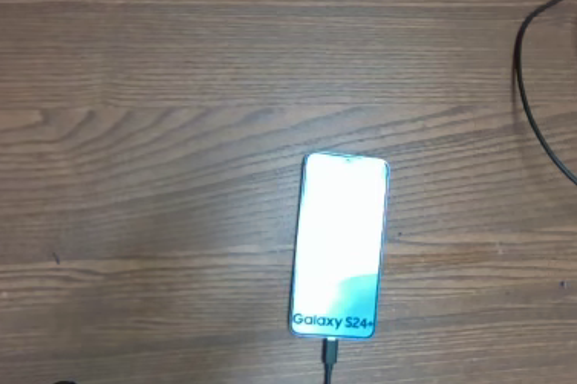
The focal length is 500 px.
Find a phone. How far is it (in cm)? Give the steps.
Location: (345, 179)
Opposite edges: (331, 336), (346, 155)
Apparent size = sqrt((346 - 331)^2 + (336 - 155)^2) = 182 px
Actual size: about 15.8 cm
Depth = focal length * actual size / apparent size = 500 * 15.8 / 182 = 43.4 cm
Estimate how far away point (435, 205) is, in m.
0.458
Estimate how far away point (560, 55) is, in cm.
48.9
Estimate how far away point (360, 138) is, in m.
0.448
